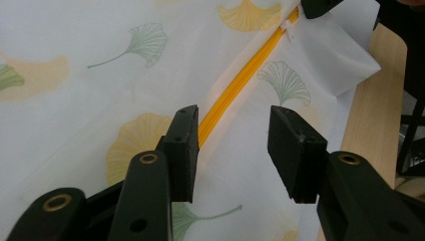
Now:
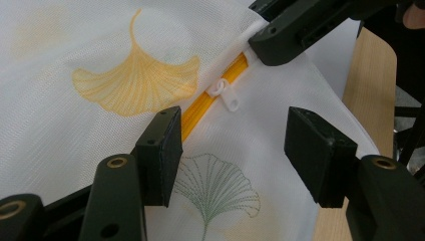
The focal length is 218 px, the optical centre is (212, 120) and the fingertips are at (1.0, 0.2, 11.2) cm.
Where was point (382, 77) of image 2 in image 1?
[394, 60]
